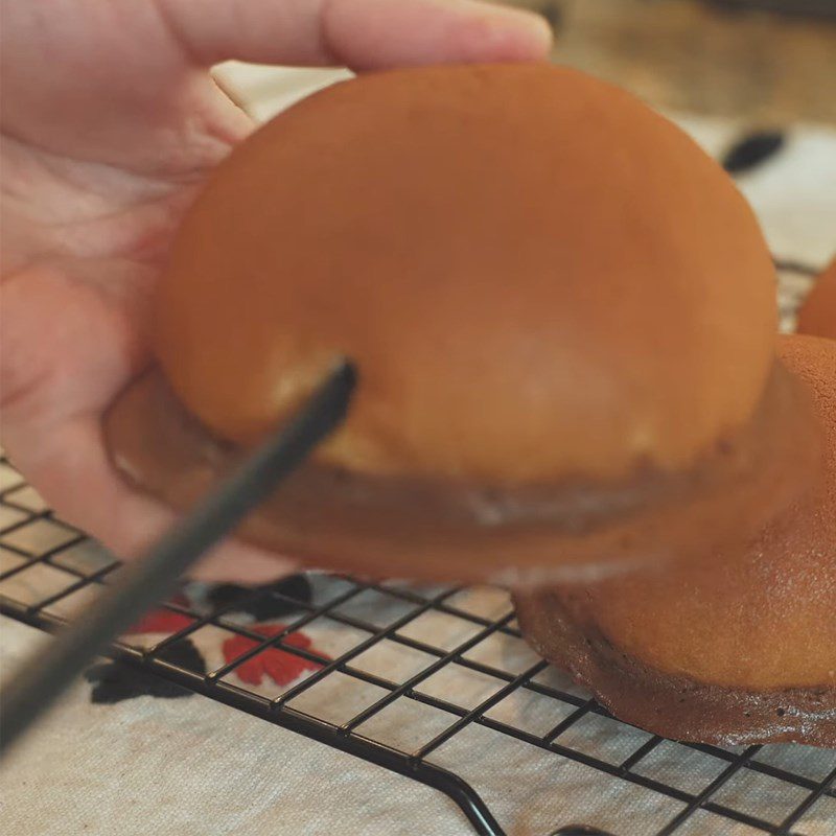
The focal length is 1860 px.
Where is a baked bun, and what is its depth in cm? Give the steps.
Position in the image: (477, 325)
Opposite edges: (158, 294), (769, 351)
Apparent span = sqrt((769 - 158)^2 + (351 - 294)^2) = 614 px
True span ≈ 9.8 cm
Distance = focal length * true span / apparent span = 1860 * 9.8 / 614 = 29.7 cm
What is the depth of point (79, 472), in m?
0.371
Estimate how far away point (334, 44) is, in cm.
38.5
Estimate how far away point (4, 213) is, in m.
0.424
